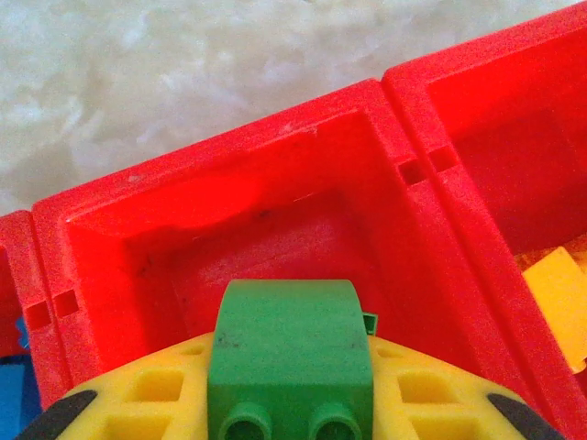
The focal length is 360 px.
| depth at pixel (27,304) | 0.11 m |
| distance pixel (308,230) to the red containers seen at (219,150) | 0.08 m |
| camera-to-green brick seen at (292,353) distance | 0.07 m |
